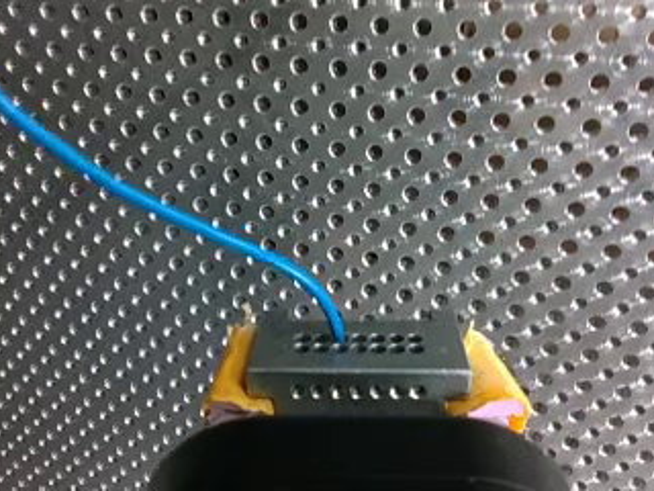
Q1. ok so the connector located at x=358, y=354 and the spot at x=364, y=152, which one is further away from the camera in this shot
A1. The spot at x=364, y=152

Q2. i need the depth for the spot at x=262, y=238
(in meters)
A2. About 0.352 meters

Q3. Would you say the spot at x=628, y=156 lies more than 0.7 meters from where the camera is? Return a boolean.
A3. False

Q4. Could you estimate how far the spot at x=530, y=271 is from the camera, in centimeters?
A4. About 31.3 centimeters

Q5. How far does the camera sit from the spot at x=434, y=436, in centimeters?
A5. About 8.0 centimeters

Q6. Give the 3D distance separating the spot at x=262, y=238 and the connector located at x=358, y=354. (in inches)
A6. About 9.5 inches

